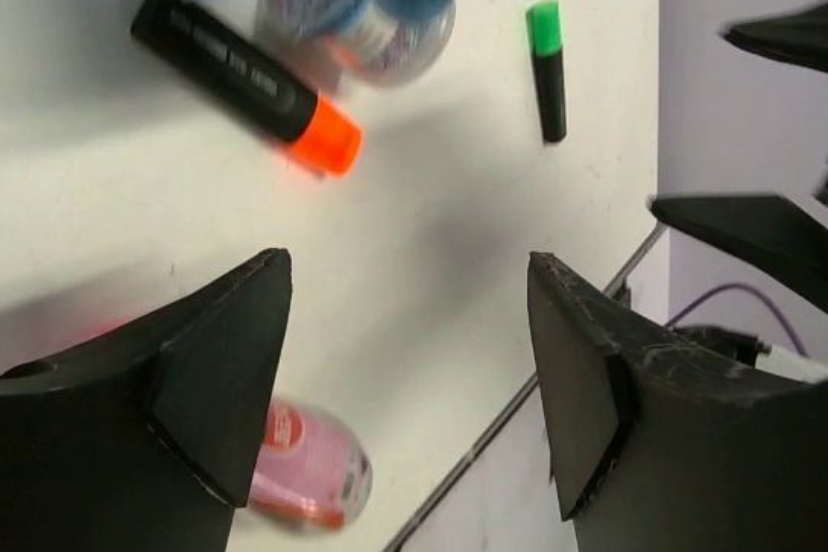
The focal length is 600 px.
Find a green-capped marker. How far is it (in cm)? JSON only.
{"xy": [541, 14], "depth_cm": 42.2}
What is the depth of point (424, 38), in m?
0.239
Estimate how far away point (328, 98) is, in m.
0.275
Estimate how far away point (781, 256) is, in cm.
22.9
